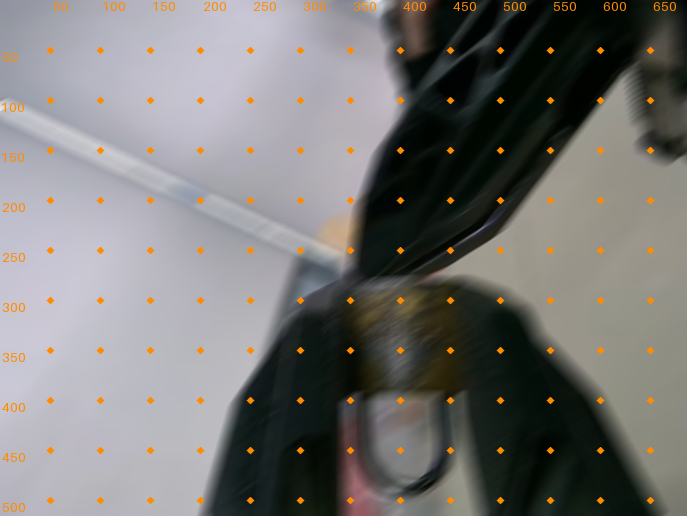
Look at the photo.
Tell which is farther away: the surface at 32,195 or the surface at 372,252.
The surface at 32,195 is farther.
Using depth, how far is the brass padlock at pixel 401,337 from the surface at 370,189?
That's roughly 1.4 in.
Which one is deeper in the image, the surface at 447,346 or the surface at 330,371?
Looks like the surface at 447,346.
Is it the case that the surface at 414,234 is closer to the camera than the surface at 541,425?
no
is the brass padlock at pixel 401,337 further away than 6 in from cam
no
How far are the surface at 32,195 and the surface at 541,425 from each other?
approx 40.9 in
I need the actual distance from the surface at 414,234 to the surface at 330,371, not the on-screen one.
The distance is about 1.7 in.
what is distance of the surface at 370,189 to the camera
The camera is 4.2 in from the surface at 370,189.
